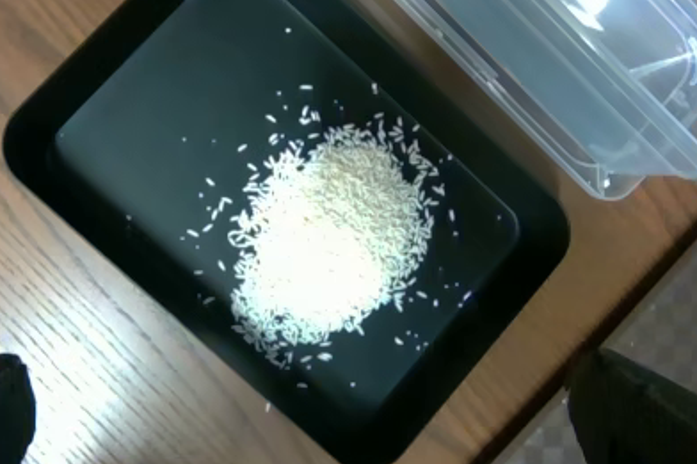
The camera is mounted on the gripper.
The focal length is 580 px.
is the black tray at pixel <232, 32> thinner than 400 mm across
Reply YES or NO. YES
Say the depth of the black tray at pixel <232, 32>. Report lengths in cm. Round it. about 35 cm
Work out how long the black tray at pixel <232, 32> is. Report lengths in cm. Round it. about 29 cm
